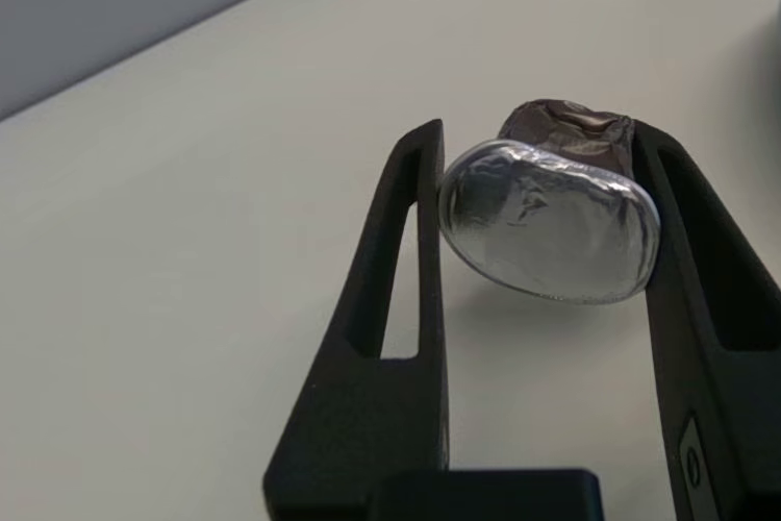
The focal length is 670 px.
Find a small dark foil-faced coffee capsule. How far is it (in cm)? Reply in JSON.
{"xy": [549, 220], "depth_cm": 10.0}
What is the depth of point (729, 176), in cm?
16.6
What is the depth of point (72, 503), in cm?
14.0
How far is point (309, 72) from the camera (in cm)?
19.3
